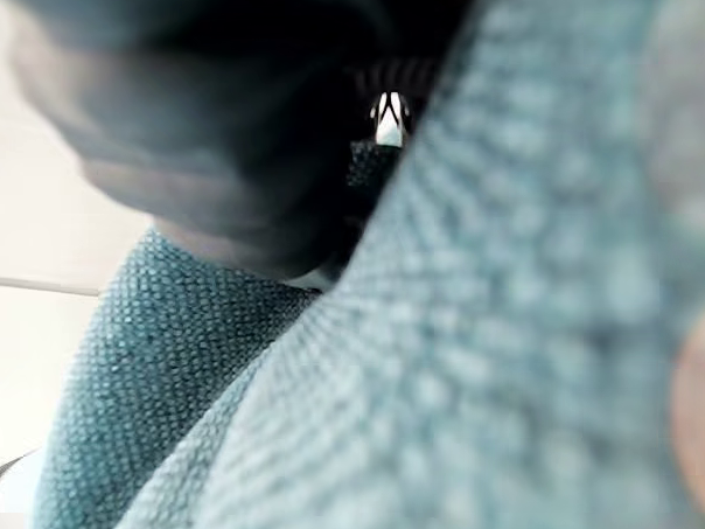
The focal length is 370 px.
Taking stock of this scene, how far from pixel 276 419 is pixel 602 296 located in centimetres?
5.3

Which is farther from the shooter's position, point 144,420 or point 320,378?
point 144,420

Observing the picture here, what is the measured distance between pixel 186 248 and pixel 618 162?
0.08 m

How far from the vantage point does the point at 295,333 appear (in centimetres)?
8.2

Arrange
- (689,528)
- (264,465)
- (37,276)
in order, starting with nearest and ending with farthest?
1. (689,528)
2. (264,465)
3. (37,276)

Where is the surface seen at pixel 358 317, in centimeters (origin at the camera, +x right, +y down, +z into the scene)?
(0.1, 0.9, 6.2)

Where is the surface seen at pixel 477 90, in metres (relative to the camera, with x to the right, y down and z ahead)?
(0.018, -0.025, 0.056)

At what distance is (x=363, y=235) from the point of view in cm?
7.6

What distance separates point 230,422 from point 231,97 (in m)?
0.07

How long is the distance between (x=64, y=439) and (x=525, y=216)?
0.391 ft

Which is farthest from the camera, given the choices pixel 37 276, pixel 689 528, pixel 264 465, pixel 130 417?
pixel 37 276

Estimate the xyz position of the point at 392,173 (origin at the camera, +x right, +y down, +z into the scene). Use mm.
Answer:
(8, -18, 77)

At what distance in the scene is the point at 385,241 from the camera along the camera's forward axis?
63 mm

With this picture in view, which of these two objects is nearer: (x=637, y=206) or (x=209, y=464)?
(x=637, y=206)

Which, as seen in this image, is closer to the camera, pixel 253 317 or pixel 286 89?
pixel 286 89

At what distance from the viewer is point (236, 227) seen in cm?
7.0

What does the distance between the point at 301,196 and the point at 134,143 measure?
2.7 centimetres

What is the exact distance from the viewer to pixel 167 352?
0.293 feet

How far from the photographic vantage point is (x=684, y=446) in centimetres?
4.1

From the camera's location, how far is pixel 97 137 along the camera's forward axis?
0.188 feet

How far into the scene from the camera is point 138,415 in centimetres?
8.9

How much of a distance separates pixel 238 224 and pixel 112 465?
7.2 cm

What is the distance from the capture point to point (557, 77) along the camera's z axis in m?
0.05
